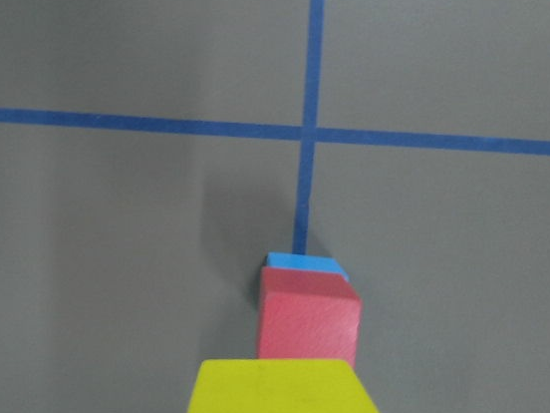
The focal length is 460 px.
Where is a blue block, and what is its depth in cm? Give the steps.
Pixel: (276, 259)
Endpoints: (267, 256), (343, 270)
Size in the image = √((343 - 267)² + (270 - 256)²) = 77 px
Real size ≈ 4.6 cm
Depth = focal length · real size / size in the image = 460 · 4.6 / 77 = 27.5 cm
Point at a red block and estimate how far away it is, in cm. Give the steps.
Pixel: (309, 309)
Endpoints: (260, 312), (359, 321)
Size in the image = √((359 - 260)² + (321 - 312)²) = 99 px
Real size ≈ 4.5 cm
Depth = focal length · real size / size in the image = 460 · 4.5 / 99 = 20.9 cm
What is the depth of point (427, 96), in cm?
27.9
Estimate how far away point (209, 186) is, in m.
0.285
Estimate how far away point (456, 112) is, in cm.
28.0
